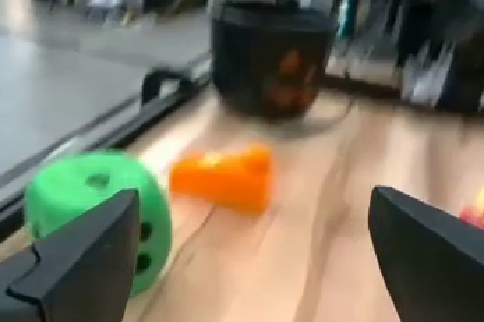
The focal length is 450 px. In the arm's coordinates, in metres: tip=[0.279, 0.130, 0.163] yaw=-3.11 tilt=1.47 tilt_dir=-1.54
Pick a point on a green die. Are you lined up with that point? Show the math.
Green die: at (84, 177)
Spot straight below the gripper: below the picture
Gap right in the picture ≈ -0.095 m
Gap up in the picture ≈ 0.164 m
Picture right, in the arm's axes = (cos(yaw), sin(yaw)) = (cos(-3.11), sin(-3.11)) = (-1.000, -0.032)
Picture up, in the arm's axes = (-sin(yaw), cos(yaw)) = (0.032, -1.000)
Move = gap right × picture right + gap up × picture up = -0.095 × (-1.000, -0.032) + 0.164 × (0.032, -1.000) = (0.100, -0.161) m
Goal = tip + move = (0.279, 0.130) + (0.100, -0.161) = (0.379, -0.031) m
Distance to move = √(0.100² + (-0.161)²) = 0.190 m
Lined up (within 0.02 m)? 0.190 ≥ 0.02, so no
